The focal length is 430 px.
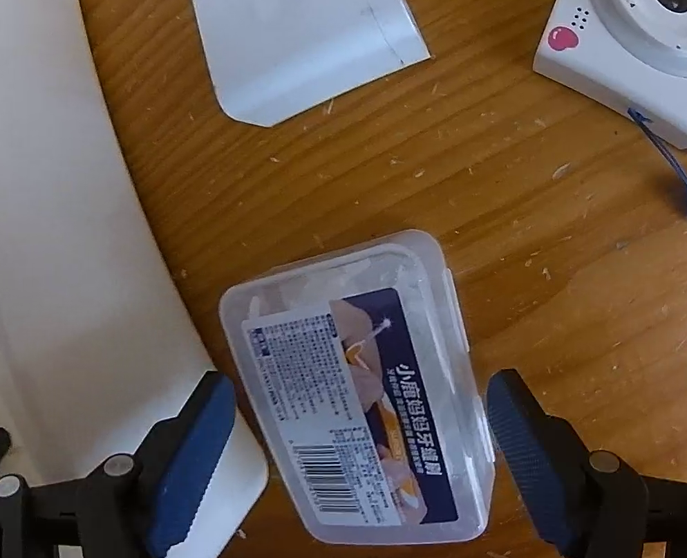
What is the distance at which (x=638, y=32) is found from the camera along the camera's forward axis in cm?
7.1

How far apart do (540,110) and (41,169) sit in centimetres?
16.0

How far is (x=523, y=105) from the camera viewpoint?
106mm

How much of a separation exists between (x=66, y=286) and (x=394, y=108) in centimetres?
11.5

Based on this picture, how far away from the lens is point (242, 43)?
99mm

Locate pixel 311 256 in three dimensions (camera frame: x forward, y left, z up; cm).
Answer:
(13.8, 1.0, 0.7)

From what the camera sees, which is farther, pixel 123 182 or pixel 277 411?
pixel 123 182

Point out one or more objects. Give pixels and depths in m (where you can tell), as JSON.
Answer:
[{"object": "white bin", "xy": [11, 205]}, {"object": "wooden worktop", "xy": [598, 274], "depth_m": 0.108}, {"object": "clear plastic box", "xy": [363, 388]}]

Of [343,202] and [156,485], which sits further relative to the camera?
[343,202]

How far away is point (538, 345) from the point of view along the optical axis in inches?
4.65

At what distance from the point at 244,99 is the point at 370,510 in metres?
0.123

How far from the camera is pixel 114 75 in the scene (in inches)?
6.11

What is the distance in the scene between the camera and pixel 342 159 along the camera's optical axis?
12.8cm

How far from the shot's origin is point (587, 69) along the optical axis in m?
0.081

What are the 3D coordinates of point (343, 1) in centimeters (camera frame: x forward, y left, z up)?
(8.9, 0.1, 6.8)

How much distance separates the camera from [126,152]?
159mm

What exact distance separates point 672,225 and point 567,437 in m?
0.072

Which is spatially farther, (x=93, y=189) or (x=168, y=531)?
(x=93, y=189)
